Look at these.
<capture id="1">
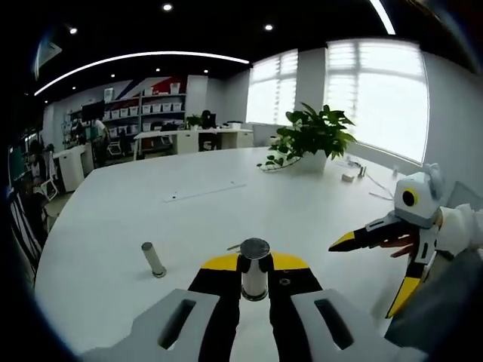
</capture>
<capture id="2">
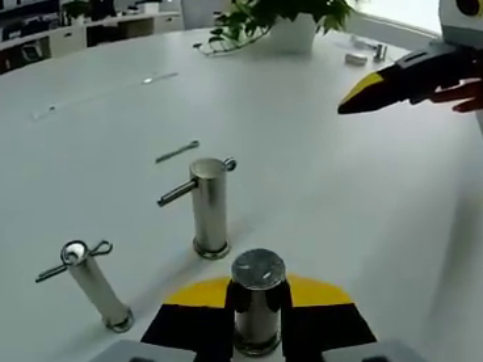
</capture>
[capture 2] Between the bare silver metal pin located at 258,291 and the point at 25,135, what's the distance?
They're about 14.9 in apart.
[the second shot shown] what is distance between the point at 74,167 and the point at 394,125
17.0 in or so.
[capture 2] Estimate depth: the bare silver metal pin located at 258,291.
3.7 in.
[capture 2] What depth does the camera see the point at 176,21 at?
Maybe 109.9 in.
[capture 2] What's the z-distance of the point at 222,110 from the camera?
14.7 in, roughly.
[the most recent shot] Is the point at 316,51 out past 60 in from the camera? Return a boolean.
false
